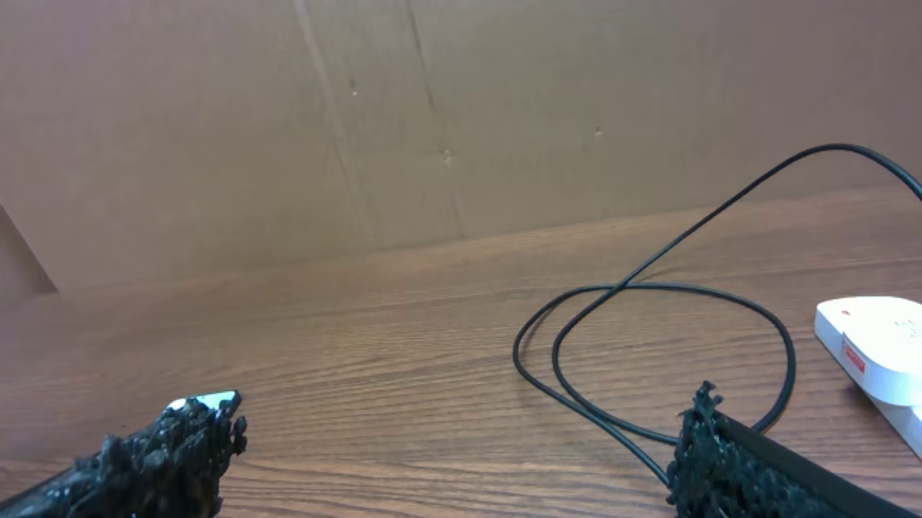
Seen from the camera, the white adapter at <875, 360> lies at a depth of 10 inches.
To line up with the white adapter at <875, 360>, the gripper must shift right.
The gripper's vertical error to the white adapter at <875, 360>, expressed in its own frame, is 3 inches down.
